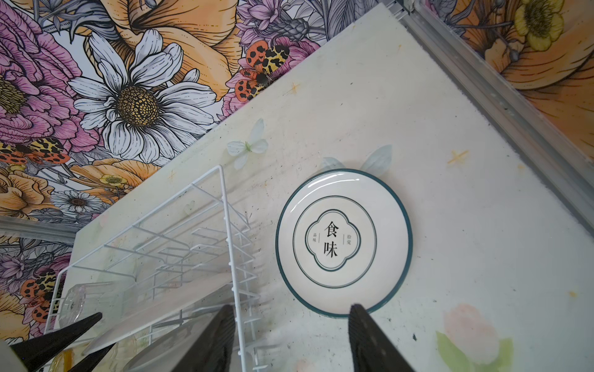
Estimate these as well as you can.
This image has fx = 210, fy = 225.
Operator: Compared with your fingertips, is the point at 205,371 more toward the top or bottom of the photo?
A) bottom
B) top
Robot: A) bottom
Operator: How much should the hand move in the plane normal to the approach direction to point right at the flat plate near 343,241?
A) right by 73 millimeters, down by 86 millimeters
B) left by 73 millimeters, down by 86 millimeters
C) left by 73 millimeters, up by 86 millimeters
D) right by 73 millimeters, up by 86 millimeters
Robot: A) right by 73 millimeters, down by 86 millimeters
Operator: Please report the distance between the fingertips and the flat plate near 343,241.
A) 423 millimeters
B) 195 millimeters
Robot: B) 195 millimeters
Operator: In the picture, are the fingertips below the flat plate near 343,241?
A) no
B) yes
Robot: B) yes
